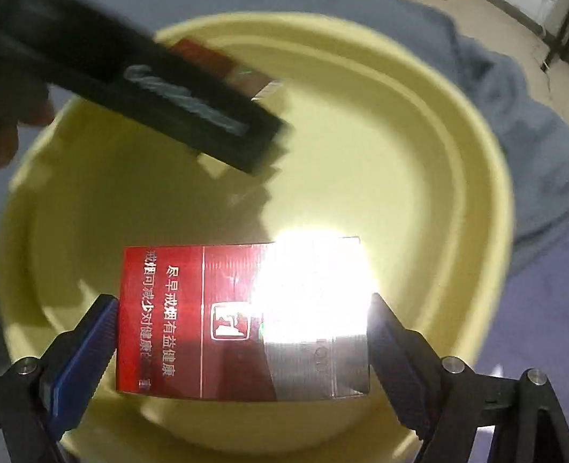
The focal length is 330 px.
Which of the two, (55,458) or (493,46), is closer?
(55,458)

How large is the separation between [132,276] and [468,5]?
6.502 feet

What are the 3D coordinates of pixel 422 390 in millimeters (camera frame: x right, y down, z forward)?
(36, 41, 73)

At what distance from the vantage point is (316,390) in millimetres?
96

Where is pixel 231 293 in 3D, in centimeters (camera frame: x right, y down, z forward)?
(-1.7, 2.0, 10.6)

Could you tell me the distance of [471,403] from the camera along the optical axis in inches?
2.47

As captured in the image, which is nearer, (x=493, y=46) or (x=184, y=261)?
(x=184, y=261)

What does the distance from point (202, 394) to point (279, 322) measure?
3.5 cm

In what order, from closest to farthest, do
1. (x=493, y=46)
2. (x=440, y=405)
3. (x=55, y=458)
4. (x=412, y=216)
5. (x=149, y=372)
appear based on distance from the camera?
(x=55, y=458) → (x=440, y=405) → (x=149, y=372) → (x=412, y=216) → (x=493, y=46)

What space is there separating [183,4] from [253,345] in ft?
1.355

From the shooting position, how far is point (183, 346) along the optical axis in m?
0.100

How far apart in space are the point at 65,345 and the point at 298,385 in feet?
0.234

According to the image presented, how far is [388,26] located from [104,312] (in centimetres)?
40.2

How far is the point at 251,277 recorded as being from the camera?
0.108 metres

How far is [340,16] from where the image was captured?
0.327 meters

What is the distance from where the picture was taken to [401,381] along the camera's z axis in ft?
0.274

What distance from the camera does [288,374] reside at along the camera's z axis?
0.322ft

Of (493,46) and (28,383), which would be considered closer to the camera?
(28,383)

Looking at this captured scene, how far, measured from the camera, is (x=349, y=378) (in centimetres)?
9.8

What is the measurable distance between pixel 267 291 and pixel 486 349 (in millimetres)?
193

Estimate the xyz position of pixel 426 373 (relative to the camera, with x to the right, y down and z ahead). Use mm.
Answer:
(38, 38, 76)

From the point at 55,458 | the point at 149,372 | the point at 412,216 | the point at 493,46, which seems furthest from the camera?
the point at 493,46

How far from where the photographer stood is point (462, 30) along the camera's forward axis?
1.137m
